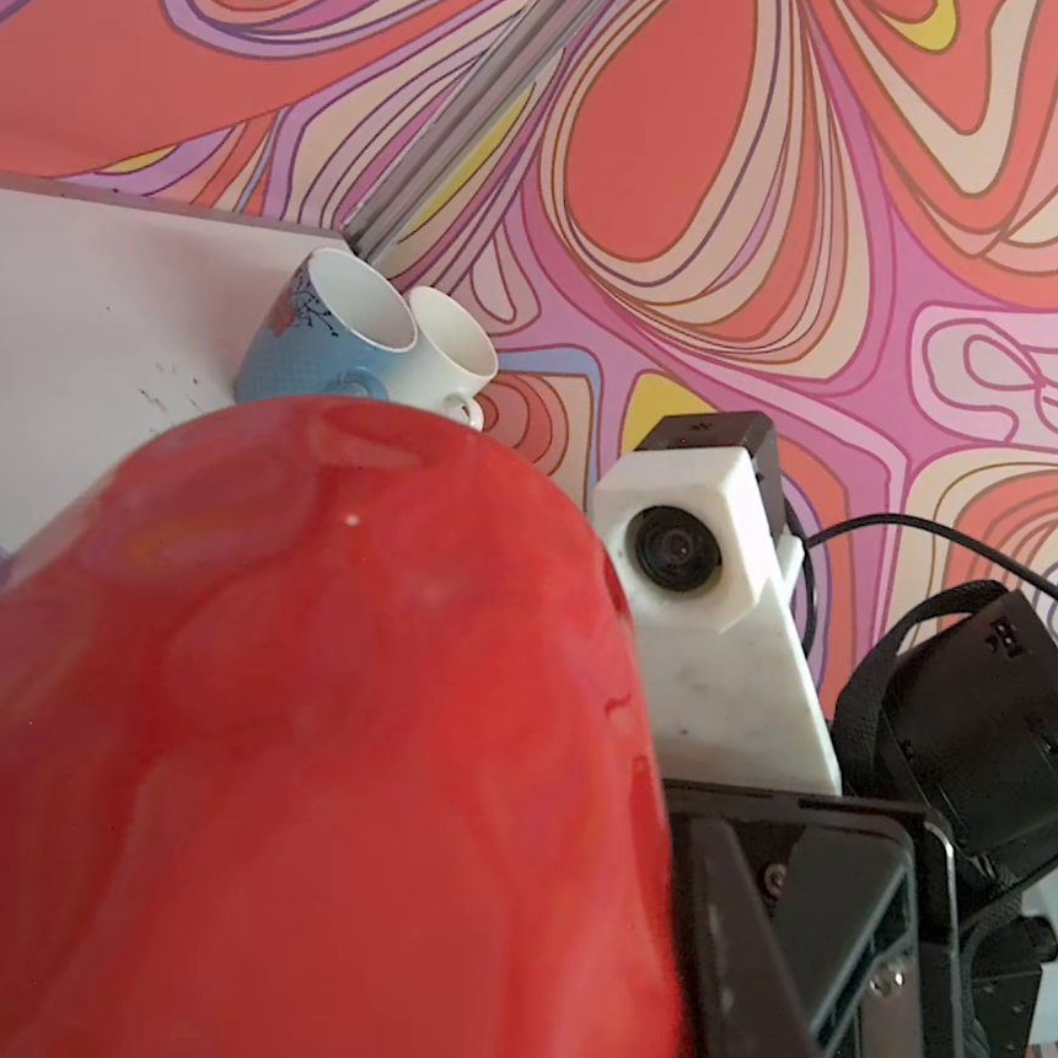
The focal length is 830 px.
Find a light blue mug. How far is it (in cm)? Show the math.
Position in the image: (339, 331)
Opposite edges: (269, 314), (388, 375)
Apparent span = √((388 - 269)² + (375 - 314)²) = 134 px
Actual span ≈ 7.9 cm
Distance = focal length · actual span / apparent span = 830 · 7.9 / 134 = 48.9 cm
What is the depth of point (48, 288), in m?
0.477
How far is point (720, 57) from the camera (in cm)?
73.4
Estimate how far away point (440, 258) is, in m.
0.842
